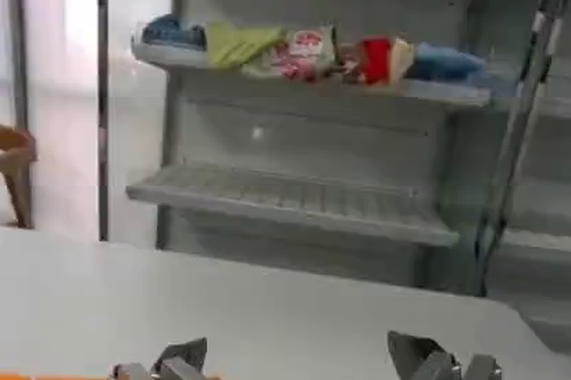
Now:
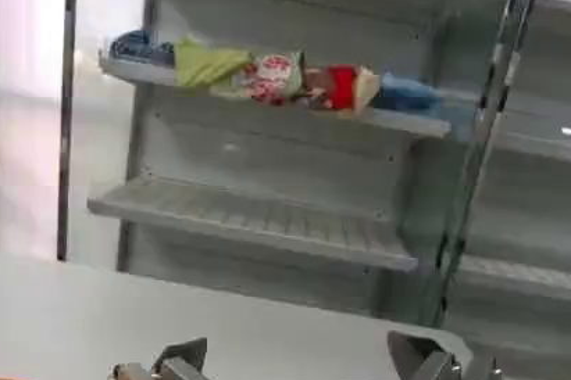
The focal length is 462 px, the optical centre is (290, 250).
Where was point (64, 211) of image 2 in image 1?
[105, 199]
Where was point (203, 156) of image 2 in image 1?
[236, 139]
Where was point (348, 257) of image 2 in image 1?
[386, 234]
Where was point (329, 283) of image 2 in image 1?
[367, 262]
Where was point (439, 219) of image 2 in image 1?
[479, 194]
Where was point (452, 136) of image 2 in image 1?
[492, 105]
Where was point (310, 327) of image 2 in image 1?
[356, 301]
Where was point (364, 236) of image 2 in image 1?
[402, 213]
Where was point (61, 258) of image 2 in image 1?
[103, 238]
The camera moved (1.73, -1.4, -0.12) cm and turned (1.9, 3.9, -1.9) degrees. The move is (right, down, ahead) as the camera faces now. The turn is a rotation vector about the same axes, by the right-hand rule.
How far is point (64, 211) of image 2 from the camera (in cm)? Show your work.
Match in image 1: (105, 199)
Lens distortion: small
With the camera's turn undone = (105, 199) rotated by (-1.9, -3.9, 1.9) degrees = (70, 206)
Shift in x = 70 - 64 = 6 px, too small to triangulate
Depth by eye ~ 114.1 cm
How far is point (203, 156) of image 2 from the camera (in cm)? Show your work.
Match in image 1: (236, 139)
Lens distortion: small
With the camera's turn undone = (236, 139) rotated by (-1.9, -3.9, 1.9) degrees = (208, 152)
Shift in x = 208 - 203 = 5 px, too small to triangulate
Depth by eye ~ 154.3 cm
